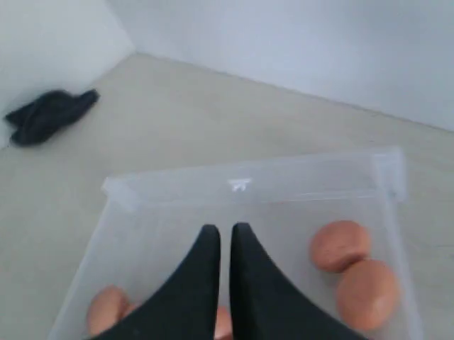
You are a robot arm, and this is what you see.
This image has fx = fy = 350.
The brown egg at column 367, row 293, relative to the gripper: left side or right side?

right

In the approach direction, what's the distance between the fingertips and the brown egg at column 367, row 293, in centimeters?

11.4 cm

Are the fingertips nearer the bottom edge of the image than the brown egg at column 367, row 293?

no

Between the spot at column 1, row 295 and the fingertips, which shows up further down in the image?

the spot at column 1, row 295

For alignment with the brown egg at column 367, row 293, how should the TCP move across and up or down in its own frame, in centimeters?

11.1 cm right, then 12.2 cm down

